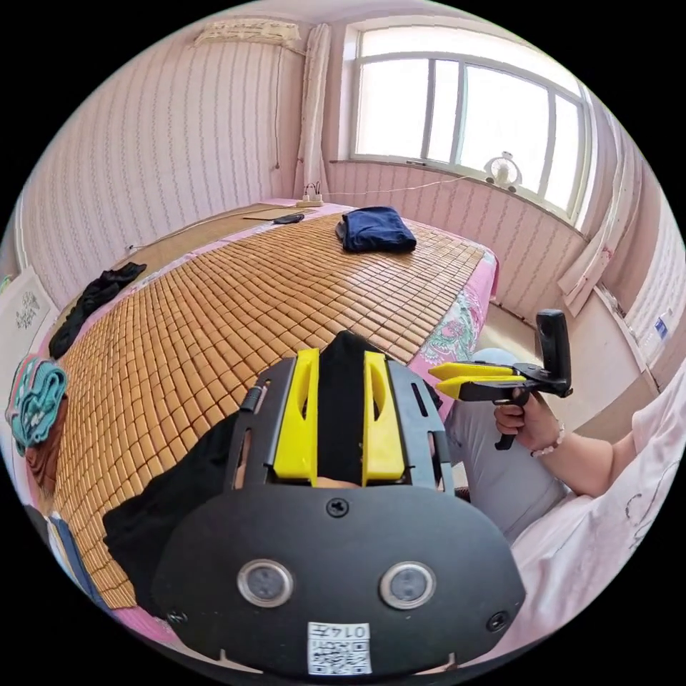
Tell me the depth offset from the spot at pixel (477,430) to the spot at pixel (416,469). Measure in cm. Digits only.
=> -30.2
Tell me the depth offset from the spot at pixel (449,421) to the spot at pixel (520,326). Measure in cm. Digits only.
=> 108.9
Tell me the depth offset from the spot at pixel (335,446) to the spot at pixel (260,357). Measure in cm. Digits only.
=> 11.5
